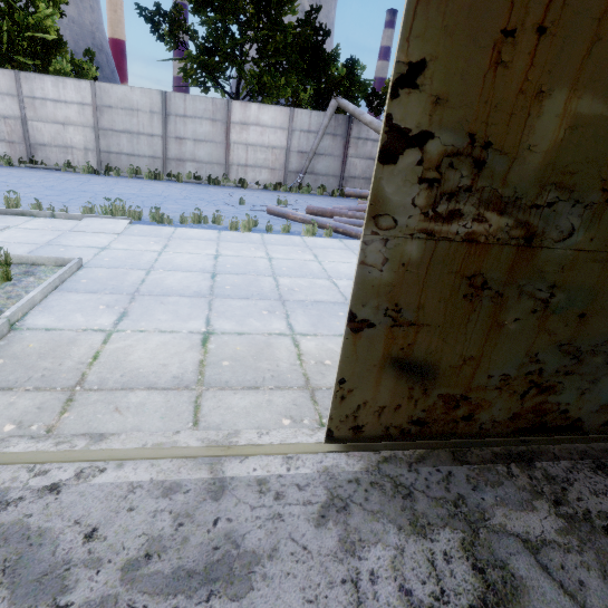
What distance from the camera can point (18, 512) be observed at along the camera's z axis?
189cm

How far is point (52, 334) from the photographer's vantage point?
360cm

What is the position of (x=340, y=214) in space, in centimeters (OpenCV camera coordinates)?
(116, -288, 1141)

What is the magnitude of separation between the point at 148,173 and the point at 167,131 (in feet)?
7.69

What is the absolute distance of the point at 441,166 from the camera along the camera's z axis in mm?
1915

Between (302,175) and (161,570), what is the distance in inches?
679

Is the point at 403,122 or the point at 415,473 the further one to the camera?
the point at 415,473

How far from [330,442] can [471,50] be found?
247cm

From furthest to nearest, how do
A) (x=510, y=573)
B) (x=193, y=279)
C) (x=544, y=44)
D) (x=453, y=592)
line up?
(x=193, y=279) > (x=510, y=573) > (x=453, y=592) > (x=544, y=44)

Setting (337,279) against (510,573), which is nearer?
(510,573)

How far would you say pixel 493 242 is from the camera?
217cm

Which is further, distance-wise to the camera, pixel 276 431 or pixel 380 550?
pixel 276 431

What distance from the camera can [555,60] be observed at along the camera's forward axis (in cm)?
180

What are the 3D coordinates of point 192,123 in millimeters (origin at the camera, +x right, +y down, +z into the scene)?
(-5181, -8382, 15929)

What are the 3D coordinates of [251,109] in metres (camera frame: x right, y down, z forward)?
(-2.46, -9.07, 16.15)

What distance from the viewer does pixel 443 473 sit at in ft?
8.37

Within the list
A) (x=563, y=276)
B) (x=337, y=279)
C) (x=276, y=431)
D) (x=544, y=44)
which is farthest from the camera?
(x=337, y=279)

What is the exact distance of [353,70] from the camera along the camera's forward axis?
20535 mm

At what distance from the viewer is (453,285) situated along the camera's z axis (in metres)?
2.25

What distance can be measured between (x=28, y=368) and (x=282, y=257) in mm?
4729

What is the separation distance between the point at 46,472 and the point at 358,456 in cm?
198

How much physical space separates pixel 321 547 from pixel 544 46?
2798 mm

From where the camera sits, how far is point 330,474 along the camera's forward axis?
2407 millimetres
